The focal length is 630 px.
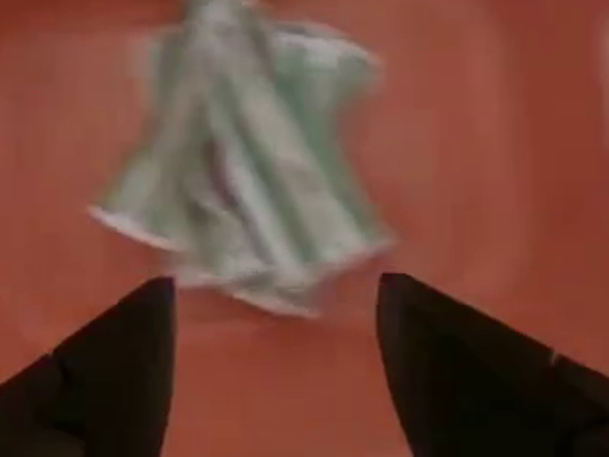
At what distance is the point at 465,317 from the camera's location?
0.296 feet

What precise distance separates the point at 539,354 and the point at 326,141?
0.13 meters

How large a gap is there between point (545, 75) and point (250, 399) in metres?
0.14

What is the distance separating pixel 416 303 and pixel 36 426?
5.6 cm

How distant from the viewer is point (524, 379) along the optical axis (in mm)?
73

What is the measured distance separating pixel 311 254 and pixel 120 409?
0.14 metres

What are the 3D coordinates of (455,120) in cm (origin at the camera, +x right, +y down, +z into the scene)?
(5.1, -3.7, 22.3)

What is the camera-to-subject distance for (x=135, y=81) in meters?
0.21

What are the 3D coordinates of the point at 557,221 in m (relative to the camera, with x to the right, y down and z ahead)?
(0.080, -0.003, 0.217)

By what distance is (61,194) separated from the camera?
20.8 centimetres

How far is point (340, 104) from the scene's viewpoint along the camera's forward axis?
20.7 centimetres

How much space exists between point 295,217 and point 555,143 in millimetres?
85

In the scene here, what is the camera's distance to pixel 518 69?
218 millimetres

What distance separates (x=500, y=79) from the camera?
8.77 inches

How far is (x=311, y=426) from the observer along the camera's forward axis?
7.45 inches

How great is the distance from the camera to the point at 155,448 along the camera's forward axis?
0.09 meters

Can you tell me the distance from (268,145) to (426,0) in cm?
7.5

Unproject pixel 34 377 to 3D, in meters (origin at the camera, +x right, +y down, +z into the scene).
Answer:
(-0.029, 0.016, 0.066)
